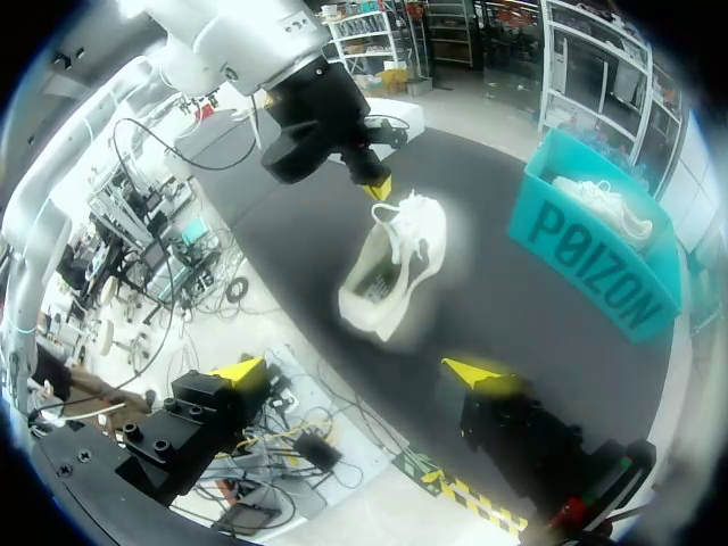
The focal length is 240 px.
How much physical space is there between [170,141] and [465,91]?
4741mm

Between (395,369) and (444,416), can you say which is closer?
(444,416)

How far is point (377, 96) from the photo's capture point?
254.2 cm

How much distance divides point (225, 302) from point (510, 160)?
1.75 metres

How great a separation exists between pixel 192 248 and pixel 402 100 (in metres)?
3.06

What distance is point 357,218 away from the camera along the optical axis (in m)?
0.52

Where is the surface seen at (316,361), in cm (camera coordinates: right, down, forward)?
(-19.4, 42.0, 112.2)

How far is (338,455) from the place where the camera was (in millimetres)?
794

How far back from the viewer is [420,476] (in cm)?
75.5

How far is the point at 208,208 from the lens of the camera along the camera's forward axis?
2.27 meters

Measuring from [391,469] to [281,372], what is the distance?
0.68 meters

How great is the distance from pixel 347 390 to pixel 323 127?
1054mm

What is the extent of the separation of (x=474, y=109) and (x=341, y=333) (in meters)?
3.11

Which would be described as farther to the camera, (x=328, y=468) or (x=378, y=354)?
(x=328, y=468)

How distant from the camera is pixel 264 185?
2.313ft

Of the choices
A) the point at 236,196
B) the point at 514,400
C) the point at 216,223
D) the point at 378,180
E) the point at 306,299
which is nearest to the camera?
the point at 514,400

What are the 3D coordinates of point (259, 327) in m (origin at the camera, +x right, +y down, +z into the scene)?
(-0.577, 0.306, 1.338)

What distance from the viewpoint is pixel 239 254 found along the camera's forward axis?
1.72 m

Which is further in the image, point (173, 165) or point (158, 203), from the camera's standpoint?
point (173, 165)

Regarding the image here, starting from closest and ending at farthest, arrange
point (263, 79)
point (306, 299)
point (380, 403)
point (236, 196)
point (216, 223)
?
point (263, 79) → point (380, 403) → point (306, 299) → point (236, 196) → point (216, 223)

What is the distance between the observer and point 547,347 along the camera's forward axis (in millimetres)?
289

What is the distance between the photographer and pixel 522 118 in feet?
6.28

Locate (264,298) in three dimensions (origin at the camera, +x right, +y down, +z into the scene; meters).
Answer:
(-0.579, 0.143, 1.438)
